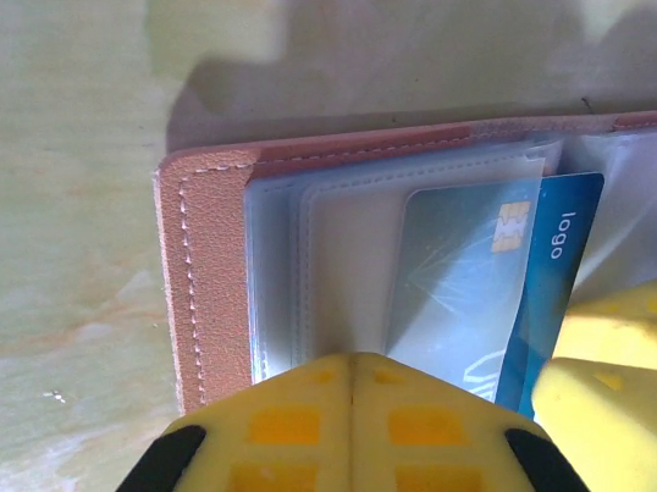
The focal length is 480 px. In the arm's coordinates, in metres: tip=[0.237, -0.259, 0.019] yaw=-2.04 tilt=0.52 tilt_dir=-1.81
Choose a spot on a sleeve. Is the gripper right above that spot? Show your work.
Sleeve: pixel (469, 272)
Where the gripper would land: (352, 348)
Error right in the image ≈ 0.027 m
Error up in the image ≈ 0.011 m
Image right, in the arm's axes = (cos(yaw), sin(yaw)) = (cos(-2.04), sin(-2.04)) = (-0.452, -0.892)
Image up, in the arm's axes = (-sin(yaw), cos(yaw)) = (0.892, -0.452)
Move = error right · image right + error up · image up = 0.027 · (-0.452, -0.892) + 0.011 · (0.892, -0.452) = (-0.002, -0.029) m
Target = tip + move = (0.237, -0.259) + (-0.002, -0.029) = (0.235, -0.288) m
Distance to move = √((-0.002)² + (-0.029)²) = 0.029 m
Lined up (within 0.02 m)? 0.029 ≥ 0.02, so no
